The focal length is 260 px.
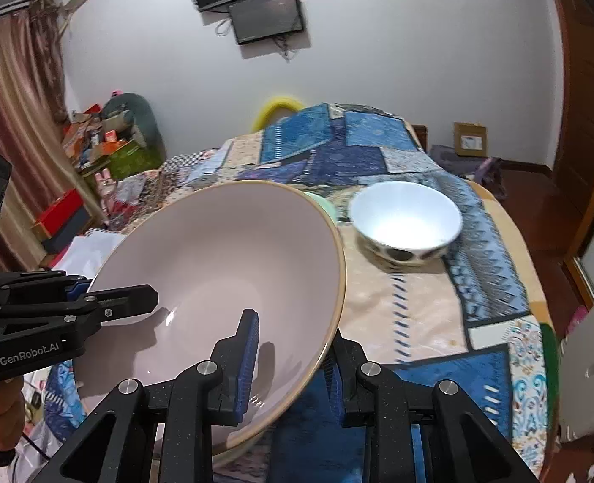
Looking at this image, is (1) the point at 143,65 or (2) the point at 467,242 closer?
(2) the point at 467,242

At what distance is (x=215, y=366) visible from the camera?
2.82 inches

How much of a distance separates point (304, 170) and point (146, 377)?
1.930 ft

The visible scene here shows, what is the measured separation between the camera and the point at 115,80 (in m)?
1.303

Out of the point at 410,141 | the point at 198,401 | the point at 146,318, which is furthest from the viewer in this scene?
the point at 410,141

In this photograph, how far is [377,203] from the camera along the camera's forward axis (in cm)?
34.9

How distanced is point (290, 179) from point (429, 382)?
0.468m

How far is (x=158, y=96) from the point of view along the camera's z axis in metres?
1.420

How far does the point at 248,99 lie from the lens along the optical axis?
4.741 feet

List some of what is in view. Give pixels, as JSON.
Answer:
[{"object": "green bowl", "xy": [326, 206]}]

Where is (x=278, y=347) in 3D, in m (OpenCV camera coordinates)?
(-0.009, 0.052, 0.122)

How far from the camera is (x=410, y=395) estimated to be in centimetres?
6.5

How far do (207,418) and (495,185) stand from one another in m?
1.687

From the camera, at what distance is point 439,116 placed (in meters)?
1.351

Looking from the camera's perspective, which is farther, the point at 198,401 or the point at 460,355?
the point at 460,355

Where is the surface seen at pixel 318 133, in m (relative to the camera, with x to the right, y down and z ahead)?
(0.067, -0.324, 0.737)

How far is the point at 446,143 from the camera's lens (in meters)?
1.462

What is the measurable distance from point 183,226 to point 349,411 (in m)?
0.148
